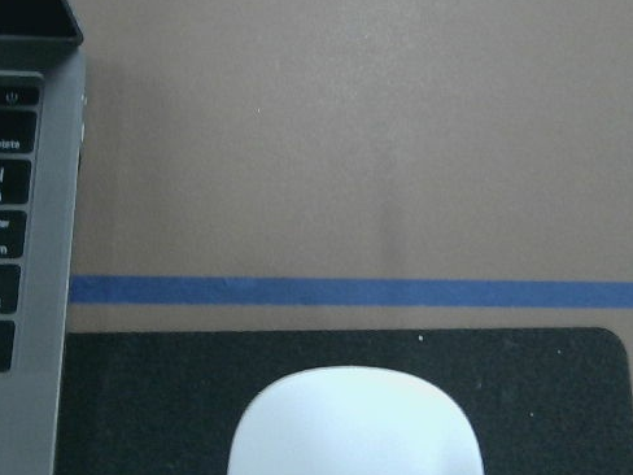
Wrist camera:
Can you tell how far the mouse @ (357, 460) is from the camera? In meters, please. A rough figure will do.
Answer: 0.16 meters
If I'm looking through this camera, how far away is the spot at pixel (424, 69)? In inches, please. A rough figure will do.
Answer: 9 inches
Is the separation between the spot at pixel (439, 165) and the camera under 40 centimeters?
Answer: Yes
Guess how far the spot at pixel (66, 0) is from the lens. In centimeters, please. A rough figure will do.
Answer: 19 centimeters
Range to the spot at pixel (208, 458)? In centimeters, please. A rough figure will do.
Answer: 20 centimeters
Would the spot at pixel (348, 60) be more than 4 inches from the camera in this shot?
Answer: Yes
